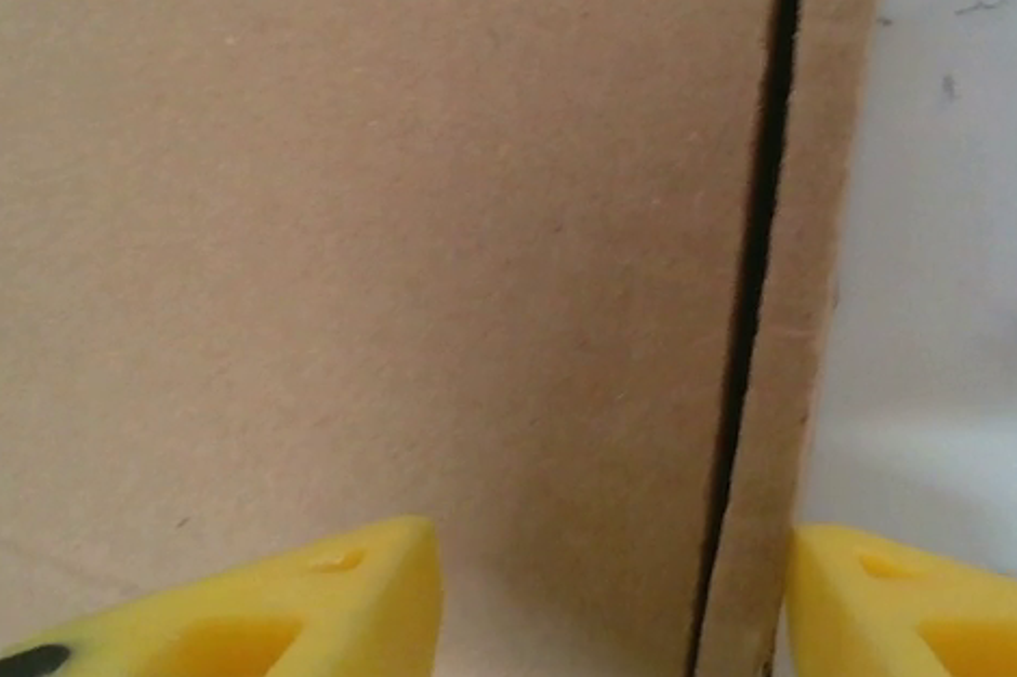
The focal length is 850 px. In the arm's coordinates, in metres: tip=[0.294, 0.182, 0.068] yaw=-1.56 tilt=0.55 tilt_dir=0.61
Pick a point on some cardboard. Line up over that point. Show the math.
Cardboard: pixel (345, 31)
Spot straight below the gripper: (719, 454)
Gap right in the image ≈ -0.069 m
Gap up in the image ≈ 0.076 m
Image right, in the arm's axes = (cos(yaw), sin(yaw)) = (cos(-1.56), sin(-1.56)) = (0.011, -1.000)
Image up, in the arm's axes = (-sin(yaw), cos(yaw)) = (1.000, 0.011)
Move = gap right × image right + gap up × image up = -0.069 × (0.011, -1.000) + 0.076 × (1.000, 0.011) = (0.075, 0.070) m
New position = tip + move = (0.294, 0.182) + (0.075, 0.070) = (0.369, 0.252) m
Length of the move = √(0.075² + 0.070²) = 0.103 m
Lined up before moving (within 0.02 m)? 0.103 ≥ 0.02, so no
